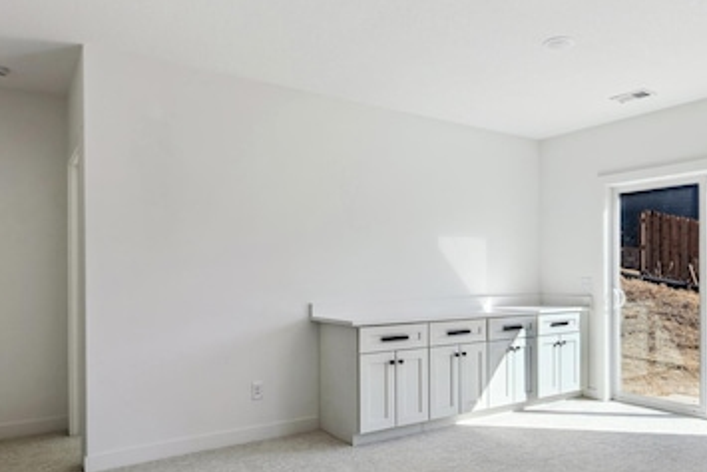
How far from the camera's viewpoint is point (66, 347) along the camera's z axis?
480 centimetres

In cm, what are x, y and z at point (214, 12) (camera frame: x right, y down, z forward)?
(-70, -114, 329)

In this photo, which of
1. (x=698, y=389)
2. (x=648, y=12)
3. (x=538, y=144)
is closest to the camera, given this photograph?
(x=648, y=12)

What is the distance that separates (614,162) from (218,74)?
11.0 feet

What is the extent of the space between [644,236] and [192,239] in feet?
12.1

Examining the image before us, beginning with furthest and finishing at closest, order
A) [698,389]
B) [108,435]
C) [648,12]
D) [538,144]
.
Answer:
1. [538,144]
2. [698,389]
3. [108,435]
4. [648,12]

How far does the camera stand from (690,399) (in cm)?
454

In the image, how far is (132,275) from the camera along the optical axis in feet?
12.7

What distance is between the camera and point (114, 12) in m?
3.35

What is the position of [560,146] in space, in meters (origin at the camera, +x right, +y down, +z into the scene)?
(2.02, -0.86, 5.66)

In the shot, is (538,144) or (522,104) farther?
(538,144)

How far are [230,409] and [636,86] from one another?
3.65 metres

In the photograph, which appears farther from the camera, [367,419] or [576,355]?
[576,355]

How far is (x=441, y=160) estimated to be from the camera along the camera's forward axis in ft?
17.2

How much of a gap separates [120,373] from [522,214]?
3.78 m

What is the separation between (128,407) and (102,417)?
151 mm

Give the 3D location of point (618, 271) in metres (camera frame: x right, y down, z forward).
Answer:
(2.42, 0.33, 5.16)

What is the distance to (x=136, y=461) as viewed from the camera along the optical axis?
3.77 meters

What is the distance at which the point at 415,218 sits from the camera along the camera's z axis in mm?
5058

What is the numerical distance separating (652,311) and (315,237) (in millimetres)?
2947

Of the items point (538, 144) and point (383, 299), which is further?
point (538, 144)

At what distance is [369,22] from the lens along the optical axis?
330cm

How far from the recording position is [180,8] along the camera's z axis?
3.26 m
